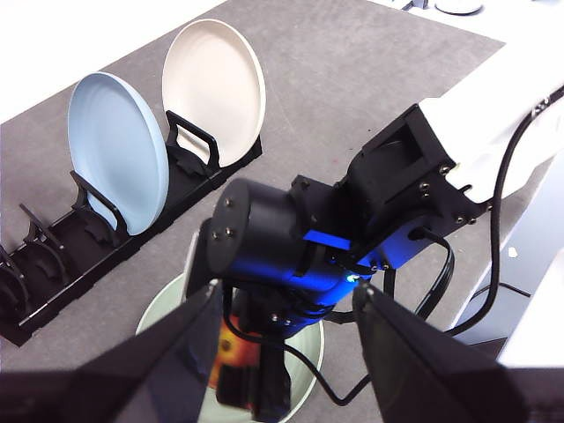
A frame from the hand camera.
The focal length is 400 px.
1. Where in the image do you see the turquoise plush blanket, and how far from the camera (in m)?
No turquoise plush blanket in view, so I can't say.
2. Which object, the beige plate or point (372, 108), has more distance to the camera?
point (372, 108)
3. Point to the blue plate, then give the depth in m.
(119, 145), 0.514 m
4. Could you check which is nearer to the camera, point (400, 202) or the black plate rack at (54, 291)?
point (400, 202)
